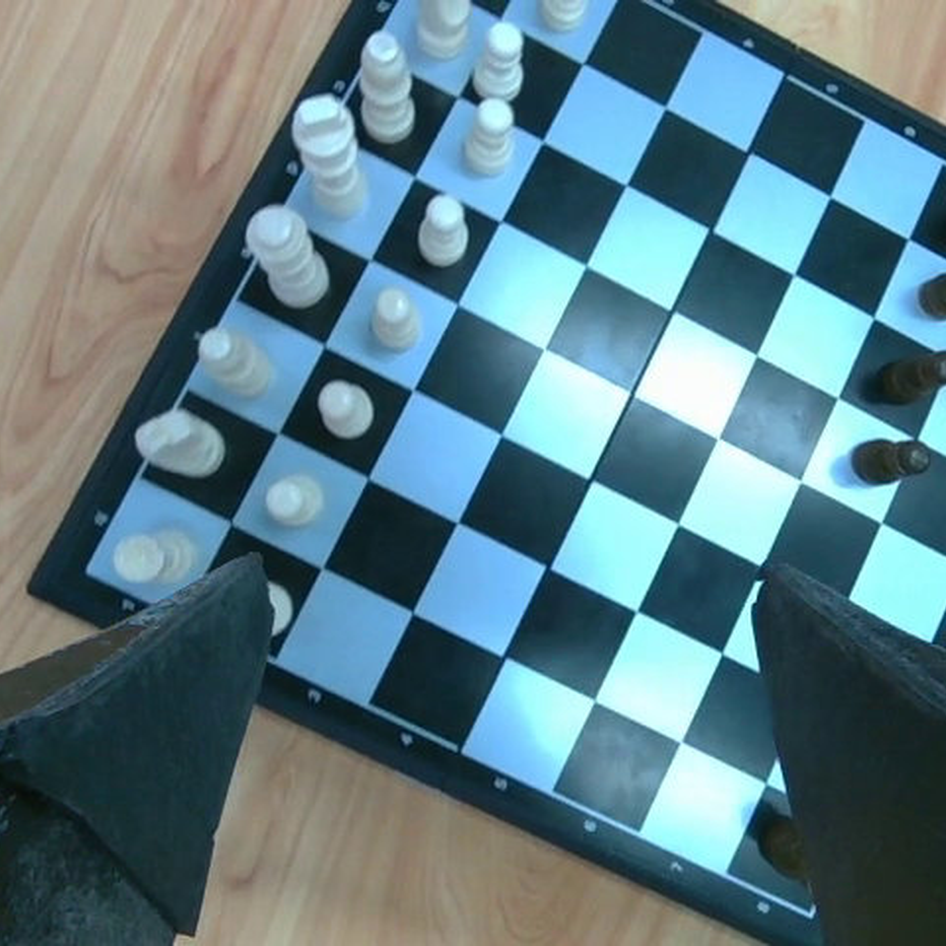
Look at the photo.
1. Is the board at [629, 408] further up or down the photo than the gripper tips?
The board at [629, 408] is further up in the photo.
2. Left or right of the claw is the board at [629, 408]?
Easy: right.
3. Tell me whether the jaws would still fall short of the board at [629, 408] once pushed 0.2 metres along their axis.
no
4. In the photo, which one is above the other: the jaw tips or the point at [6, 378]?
The point at [6, 378] appears above the jaw tips in the photo.
